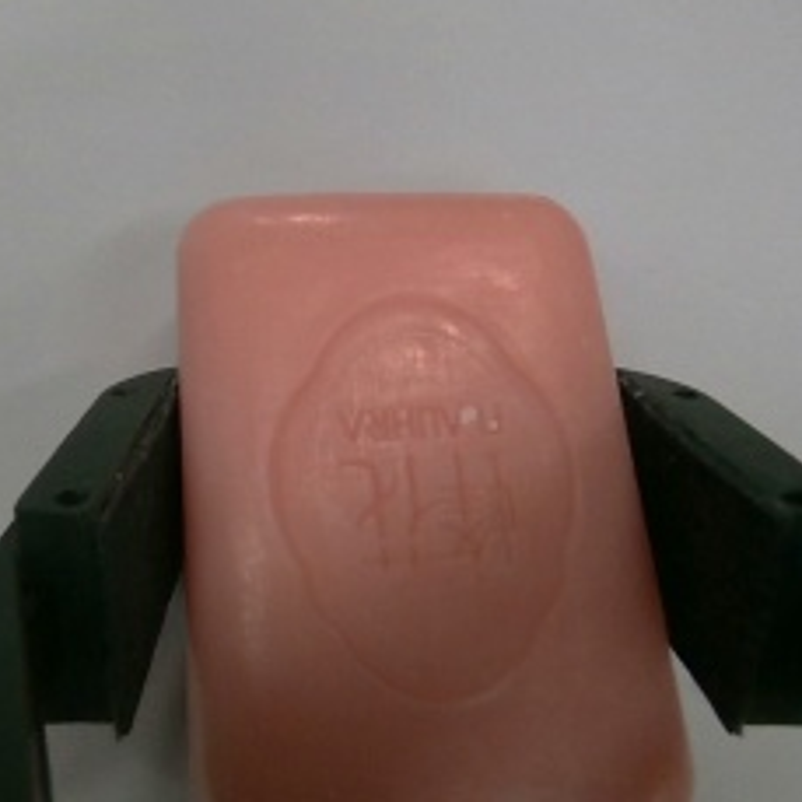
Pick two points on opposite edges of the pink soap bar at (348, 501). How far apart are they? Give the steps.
True size ~ 4.9 cm
Endpoints: (188, 505), (636, 494)
Apparent size = sqrt((636 - 188)**2 + (505 - 494)**2) = 448 px
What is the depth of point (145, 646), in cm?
7.7
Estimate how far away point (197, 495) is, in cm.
8.1
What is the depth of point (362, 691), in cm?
7.4
